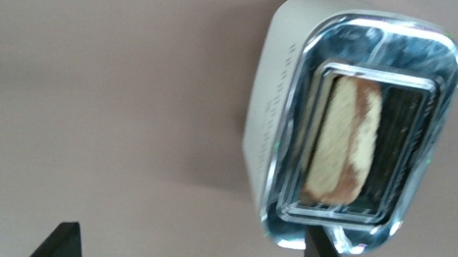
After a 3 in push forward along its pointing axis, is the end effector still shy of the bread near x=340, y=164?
yes
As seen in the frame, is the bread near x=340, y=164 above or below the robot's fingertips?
above
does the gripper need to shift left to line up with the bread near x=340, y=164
no
